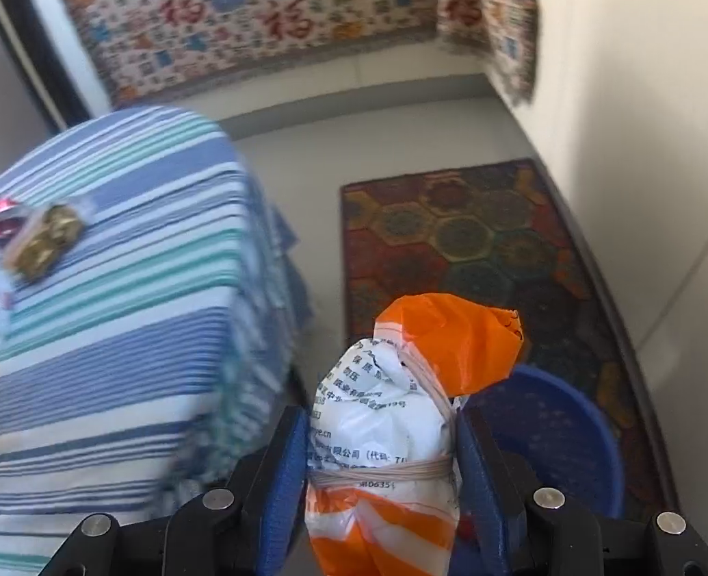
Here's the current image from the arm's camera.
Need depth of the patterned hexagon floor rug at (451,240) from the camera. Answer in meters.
approximately 0.806 meters
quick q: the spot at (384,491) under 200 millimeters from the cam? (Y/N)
Y
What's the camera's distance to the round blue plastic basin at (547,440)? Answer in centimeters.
approximately 42.7 centimeters
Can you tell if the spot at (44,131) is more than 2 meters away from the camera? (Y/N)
N
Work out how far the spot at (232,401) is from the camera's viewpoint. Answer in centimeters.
approximately 23.4 centimeters
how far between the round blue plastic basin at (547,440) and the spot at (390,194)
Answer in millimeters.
approximately 632 millimeters
